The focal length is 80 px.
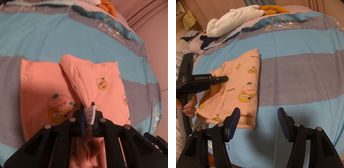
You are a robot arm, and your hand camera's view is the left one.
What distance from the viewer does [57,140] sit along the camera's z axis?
0.049 metres

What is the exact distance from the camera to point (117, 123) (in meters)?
0.130

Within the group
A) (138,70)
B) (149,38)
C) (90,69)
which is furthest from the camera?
(149,38)

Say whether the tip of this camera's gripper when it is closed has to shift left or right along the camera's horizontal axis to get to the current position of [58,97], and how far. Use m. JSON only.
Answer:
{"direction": "left", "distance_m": 0.045}

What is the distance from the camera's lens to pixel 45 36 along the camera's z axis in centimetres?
16.2

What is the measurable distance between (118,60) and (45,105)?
0.284 meters

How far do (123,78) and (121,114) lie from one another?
0.488 feet

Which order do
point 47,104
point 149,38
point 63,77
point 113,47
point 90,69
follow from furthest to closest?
point 149,38 → point 113,47 → point 90,69 → point 63,77 → point 47,104

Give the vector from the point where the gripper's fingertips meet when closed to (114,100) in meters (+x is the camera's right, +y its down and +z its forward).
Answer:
(0.054, -0.003, 0.017)

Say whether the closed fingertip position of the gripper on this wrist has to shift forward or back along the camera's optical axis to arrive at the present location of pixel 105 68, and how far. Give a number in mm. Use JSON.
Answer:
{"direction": "forward", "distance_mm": 39}

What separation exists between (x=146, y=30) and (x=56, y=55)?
5.677 feet

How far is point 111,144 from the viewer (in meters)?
0.044

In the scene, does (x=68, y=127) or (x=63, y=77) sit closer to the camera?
(x=68, y=127)

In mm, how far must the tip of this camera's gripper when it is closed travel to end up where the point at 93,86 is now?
34

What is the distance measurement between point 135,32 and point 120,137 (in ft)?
6.032

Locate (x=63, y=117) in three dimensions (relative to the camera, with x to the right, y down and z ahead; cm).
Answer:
(-2.9, 4.6, 10.1)

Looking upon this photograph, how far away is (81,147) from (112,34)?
516 millimetres

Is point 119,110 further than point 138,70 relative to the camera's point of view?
No

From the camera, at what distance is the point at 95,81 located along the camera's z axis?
146mm

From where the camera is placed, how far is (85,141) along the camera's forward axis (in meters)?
0.083

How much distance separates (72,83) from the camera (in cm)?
11.6

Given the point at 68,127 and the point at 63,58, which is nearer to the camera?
the point at 68,127

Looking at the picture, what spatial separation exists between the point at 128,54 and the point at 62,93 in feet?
1.369

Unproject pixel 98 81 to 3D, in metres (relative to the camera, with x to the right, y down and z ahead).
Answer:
(0.028, -0.005, 0.150)

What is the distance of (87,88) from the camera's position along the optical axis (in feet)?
0.397

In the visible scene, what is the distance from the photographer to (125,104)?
157 millimetres

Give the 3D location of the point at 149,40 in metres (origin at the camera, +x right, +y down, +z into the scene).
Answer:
(1.165, -0.800, 0.880)
